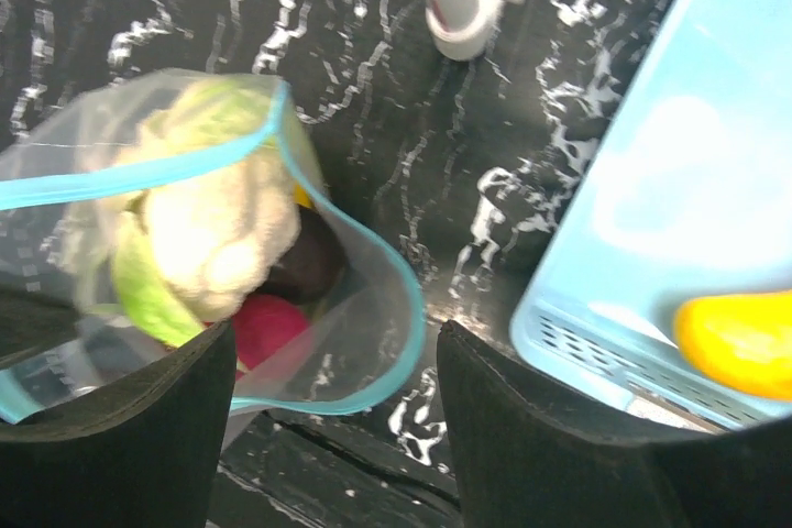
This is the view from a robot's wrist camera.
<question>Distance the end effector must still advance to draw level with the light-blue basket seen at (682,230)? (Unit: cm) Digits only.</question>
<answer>11.3</answer>
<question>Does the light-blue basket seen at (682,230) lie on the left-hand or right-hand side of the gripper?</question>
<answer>right</answer>
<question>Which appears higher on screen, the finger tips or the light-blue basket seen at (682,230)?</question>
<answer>the light-blue basket seen at (682,230)</answer>
